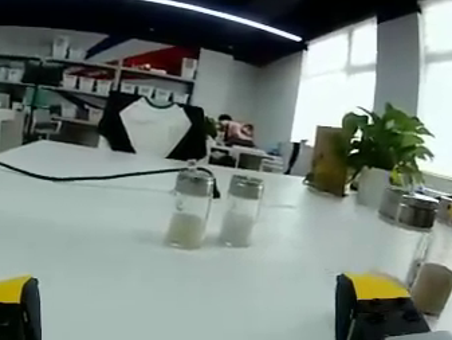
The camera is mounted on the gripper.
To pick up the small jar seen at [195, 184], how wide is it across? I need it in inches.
The small jar seen at [195, 184]: about 1.6 inches.
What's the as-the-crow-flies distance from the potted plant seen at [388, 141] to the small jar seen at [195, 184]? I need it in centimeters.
Best guess: 82.4 centimeters.
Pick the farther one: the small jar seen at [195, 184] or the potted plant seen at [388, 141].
I think the potted plant.
